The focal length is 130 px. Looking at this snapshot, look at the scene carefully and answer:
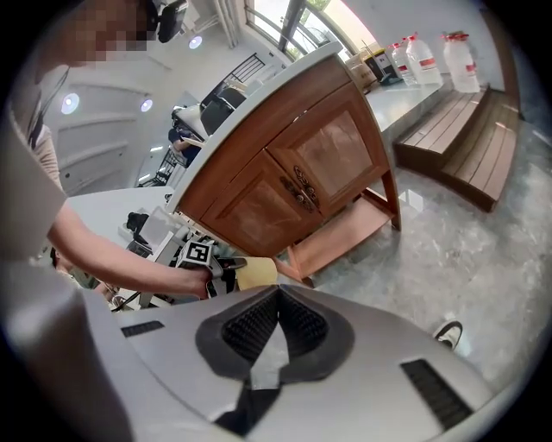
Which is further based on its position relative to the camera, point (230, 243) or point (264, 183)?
point (230, 243)

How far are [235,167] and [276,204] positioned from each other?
0.482 ft

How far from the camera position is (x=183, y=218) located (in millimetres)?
1285

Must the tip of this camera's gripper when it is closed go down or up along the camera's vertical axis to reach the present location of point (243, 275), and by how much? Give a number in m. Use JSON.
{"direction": "down", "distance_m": 0.118}

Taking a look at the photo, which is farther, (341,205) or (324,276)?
(324,276)

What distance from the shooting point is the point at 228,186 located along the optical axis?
0.313 m

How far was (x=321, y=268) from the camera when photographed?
1.983ft

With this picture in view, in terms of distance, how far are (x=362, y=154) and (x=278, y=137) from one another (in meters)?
0.243

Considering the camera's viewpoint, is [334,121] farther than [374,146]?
No

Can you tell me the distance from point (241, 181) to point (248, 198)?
0.170 feet

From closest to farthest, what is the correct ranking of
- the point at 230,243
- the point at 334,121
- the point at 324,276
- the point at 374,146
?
the point at 334,121
the point at 374,146
the point at 230,243
the point at 324,276

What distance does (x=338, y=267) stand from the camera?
2.190 feet

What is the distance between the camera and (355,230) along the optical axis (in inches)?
22.87

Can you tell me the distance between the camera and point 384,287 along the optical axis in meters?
0.449

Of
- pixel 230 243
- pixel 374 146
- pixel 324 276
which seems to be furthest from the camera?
pixel 324 276

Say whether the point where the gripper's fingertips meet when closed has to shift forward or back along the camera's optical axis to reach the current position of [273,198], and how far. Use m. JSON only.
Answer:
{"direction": "forward", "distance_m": 0.248}

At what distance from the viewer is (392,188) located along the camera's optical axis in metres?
0.384

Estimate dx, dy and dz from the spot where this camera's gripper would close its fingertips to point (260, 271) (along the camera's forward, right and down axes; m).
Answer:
(0.307, -0.057, 0.115)

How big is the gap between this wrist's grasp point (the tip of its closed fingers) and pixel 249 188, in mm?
269

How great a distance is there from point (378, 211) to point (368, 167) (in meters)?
0.321

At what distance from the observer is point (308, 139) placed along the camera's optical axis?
27.5 centimetres

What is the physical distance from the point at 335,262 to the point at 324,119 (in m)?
0.686

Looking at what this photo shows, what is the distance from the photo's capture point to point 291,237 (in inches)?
17.42

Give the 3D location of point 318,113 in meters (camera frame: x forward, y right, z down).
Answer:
(0.240, 0.091, -0.247)

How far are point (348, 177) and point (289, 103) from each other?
9.96 inches

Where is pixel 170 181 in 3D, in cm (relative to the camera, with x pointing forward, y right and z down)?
(480.3, -501.0, -182.3)

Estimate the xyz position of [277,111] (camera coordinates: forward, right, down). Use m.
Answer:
(0.230, -0.004, -0.235)
